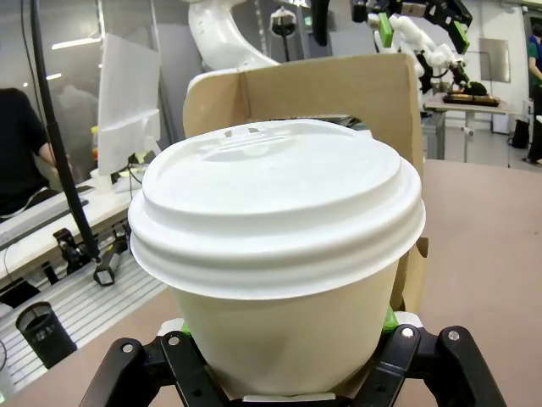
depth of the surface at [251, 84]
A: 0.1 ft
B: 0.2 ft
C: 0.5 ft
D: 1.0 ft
C: 0.5 ft

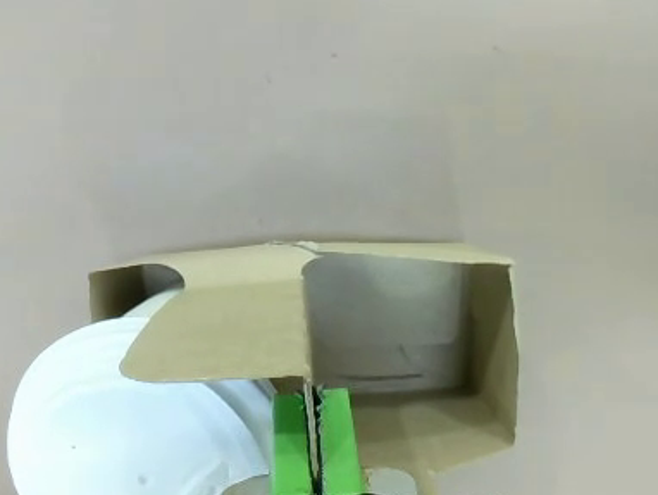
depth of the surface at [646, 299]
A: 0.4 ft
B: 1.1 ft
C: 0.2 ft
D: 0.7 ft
B: 1.1 ft

